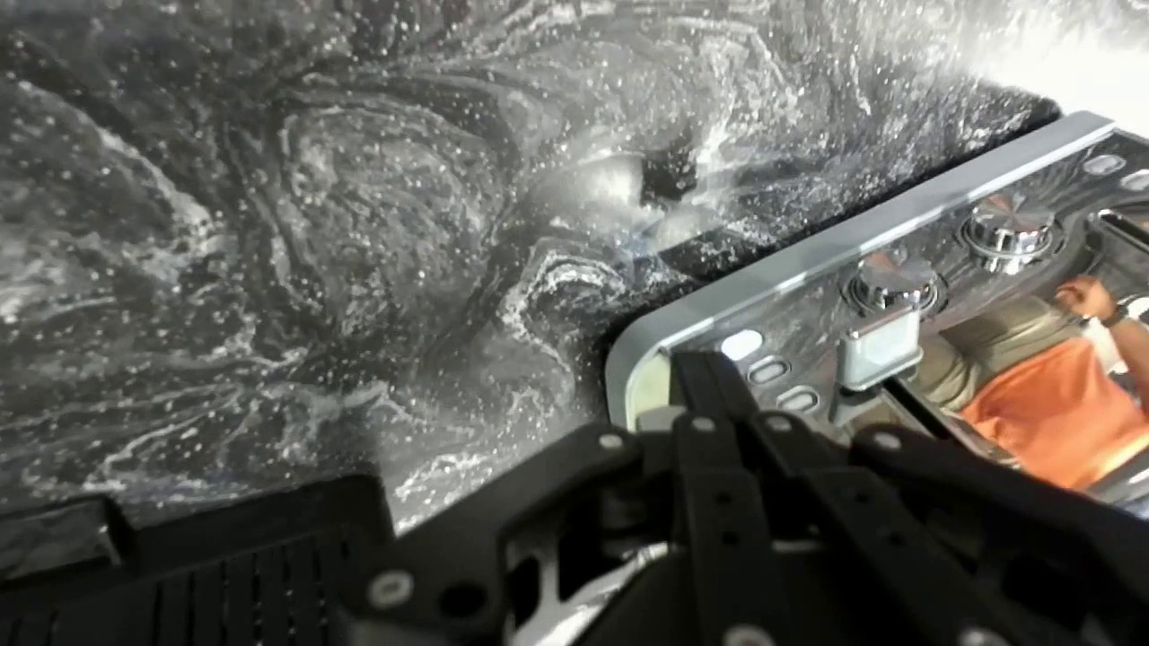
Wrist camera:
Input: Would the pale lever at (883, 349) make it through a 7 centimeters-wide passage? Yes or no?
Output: Yes
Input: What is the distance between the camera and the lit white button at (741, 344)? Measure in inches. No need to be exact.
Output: 10 inches
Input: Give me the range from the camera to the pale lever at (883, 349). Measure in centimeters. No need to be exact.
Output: 22 centimeters
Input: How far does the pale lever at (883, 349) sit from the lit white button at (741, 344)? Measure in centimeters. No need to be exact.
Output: 5 centimeters
